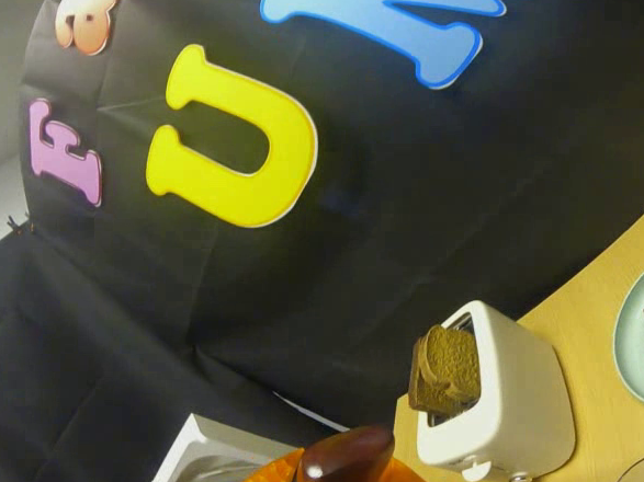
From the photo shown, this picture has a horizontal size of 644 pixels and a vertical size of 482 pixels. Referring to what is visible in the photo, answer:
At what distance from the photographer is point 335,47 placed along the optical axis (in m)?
0.379

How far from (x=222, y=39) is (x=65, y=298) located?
0.849 m

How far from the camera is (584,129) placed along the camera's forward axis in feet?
1.055

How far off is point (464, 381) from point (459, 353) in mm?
40

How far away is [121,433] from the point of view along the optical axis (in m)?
0.743

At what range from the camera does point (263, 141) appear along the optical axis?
0.490 metres

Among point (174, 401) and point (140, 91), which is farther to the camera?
point (174, 401)

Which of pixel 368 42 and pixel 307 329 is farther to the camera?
pixel 307 329

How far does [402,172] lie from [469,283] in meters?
0.219

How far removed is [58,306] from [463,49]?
3.723 feet

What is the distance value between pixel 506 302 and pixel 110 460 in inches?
42.03

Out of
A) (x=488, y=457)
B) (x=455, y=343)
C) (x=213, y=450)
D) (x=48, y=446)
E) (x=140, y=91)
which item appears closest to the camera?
(x=213, y=450)

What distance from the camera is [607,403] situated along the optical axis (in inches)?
10.46

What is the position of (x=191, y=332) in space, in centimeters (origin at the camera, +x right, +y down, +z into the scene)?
(-31.0, 23.5, 76.1)

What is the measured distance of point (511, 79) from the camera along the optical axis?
1.074 feet

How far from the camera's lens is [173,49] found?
0.437m

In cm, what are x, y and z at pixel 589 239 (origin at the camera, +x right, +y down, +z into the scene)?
(37.7, -2.2, 39.6)

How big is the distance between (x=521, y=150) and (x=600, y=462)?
0.426 m

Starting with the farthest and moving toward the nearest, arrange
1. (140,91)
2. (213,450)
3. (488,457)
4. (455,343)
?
(140,91), (455,343), (488,457), (213,450)

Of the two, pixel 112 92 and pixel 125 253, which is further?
pixel 125 253

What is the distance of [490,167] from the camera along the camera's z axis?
40.2cm

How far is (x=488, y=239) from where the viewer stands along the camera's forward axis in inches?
18.05

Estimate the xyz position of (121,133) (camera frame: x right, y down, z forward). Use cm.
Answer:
(-36.8, -24.6, 55.6)
